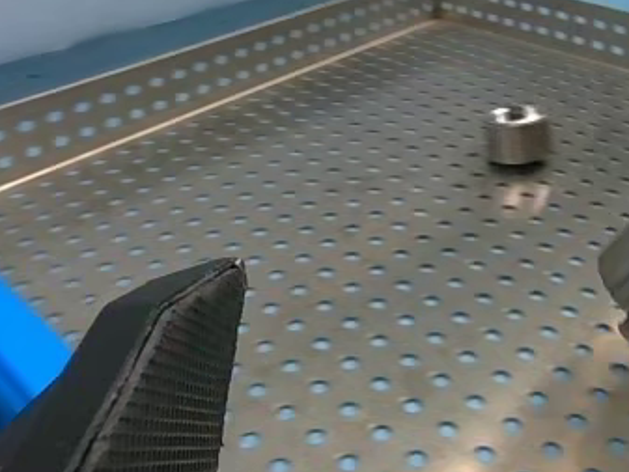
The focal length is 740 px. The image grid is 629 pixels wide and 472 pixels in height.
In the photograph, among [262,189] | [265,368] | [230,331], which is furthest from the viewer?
[262,189]

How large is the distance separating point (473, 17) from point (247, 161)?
269 millimetres

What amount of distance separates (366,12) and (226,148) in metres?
0.197

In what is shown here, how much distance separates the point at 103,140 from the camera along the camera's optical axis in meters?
0.466

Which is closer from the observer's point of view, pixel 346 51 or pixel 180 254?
pixel 180 254

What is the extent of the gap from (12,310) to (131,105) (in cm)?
28.9

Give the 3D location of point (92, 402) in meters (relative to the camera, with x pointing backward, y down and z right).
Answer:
(-0.071, 0.015, -0.020)

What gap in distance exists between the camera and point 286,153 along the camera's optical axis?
441mm

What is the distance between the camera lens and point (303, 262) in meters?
0.359

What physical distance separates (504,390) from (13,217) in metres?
0.267

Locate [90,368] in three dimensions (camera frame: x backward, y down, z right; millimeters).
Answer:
(-76, 13, -21)

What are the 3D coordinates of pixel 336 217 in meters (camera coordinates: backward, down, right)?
(-0.386, -0.010, 0.012)

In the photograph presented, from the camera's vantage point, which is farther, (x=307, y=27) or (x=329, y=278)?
(x=307, y=27)

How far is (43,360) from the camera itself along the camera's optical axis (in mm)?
195

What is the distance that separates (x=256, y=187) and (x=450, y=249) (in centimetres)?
11.7

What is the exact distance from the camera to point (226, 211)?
39.4cm

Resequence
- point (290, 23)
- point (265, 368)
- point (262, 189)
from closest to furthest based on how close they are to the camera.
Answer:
point (265, 368) < point (262, 189) < point (290, 23)

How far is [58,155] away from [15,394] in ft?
0.905

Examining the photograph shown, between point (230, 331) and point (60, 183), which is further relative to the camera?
point (60, 183)

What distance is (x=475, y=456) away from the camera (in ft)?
0.845

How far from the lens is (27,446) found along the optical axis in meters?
0.069

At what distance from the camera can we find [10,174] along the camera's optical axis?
436mm

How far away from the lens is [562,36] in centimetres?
53.5
